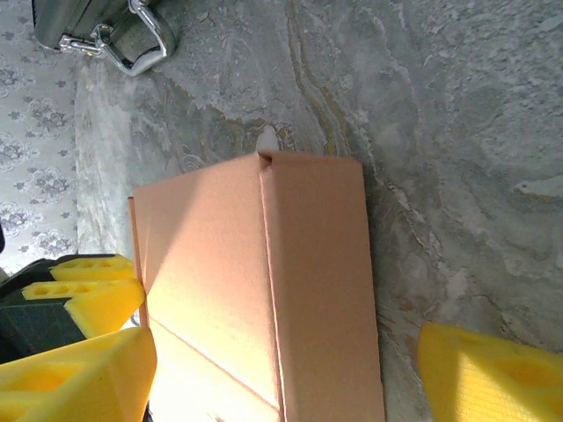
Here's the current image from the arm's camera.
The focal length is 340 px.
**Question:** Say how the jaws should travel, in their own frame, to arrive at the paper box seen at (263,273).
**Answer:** Should be 7 mm to the left, 13 mm up and 13 mm forward.

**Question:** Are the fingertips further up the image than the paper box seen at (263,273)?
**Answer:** No.

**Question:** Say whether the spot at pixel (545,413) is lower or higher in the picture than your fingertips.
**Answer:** The spot at pixel (545,413) is lower in the picture.

